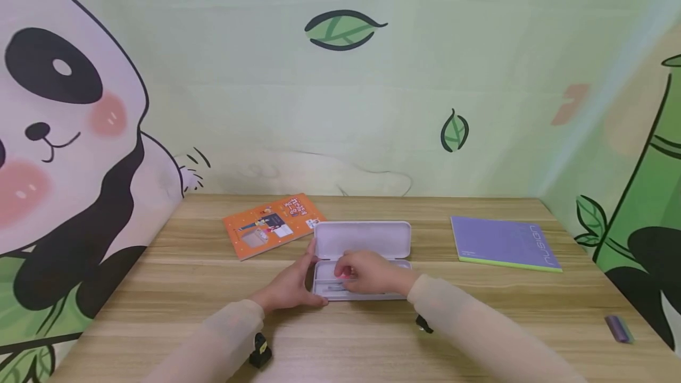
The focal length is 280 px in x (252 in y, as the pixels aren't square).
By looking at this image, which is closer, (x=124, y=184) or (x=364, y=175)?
(x=124, y=184)

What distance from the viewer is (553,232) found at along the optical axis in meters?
0.679

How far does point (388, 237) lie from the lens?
586mm

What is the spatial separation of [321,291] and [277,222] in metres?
0.233

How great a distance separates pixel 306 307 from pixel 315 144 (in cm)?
39.5

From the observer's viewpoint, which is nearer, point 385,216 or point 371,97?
point 371,97

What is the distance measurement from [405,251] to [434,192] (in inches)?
10.59

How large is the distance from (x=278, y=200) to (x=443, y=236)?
1.451 ft

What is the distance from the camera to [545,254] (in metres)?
0.620

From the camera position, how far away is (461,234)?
2.189ft

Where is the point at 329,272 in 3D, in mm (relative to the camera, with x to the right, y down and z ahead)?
(-32, 187, 573)

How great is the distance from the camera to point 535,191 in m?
0.777

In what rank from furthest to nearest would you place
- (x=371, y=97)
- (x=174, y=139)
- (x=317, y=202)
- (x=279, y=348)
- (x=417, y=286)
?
(x=317, y=202)
(x=174, y=139)
(x=371, y=97)
(x=279, y=348)
(x=417, y=286)

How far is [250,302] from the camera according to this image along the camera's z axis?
1.387 feet

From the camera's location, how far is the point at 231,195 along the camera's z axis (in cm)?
79.2

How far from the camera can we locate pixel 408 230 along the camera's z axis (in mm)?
582

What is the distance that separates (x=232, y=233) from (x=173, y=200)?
0.232 metres

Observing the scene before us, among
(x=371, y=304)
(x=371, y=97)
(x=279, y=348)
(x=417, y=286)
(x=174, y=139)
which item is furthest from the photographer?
(x=174, y=139)

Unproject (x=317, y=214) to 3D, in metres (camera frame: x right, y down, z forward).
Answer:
(-0.072, 0.067, 0.705)

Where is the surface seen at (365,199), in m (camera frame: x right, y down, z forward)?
(0.059, 0.025, 0.794)

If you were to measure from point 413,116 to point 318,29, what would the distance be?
0.871 feet

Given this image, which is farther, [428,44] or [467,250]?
[467,250]

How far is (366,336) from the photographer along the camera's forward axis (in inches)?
18.77
